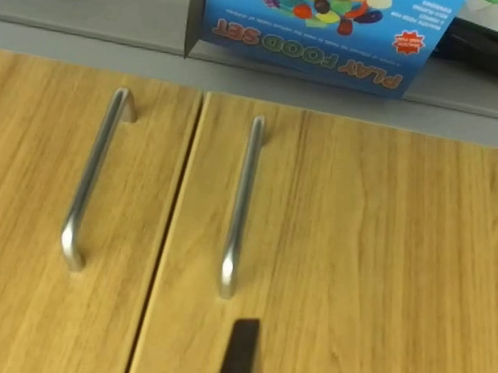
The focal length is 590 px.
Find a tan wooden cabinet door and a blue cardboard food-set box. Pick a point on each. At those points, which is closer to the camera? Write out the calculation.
Tan wooden cabinet door: pixel (443, 241), depth: about 33.9 cm
Blue cardboard food-set box: pixel (331, 32), depth: about 70.9 cm
Comparison: 33.9 < 70.9
Closer: tan wooden cabinet door
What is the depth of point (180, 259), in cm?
31.1
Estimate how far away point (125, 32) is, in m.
0.842
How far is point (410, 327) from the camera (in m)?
0.310
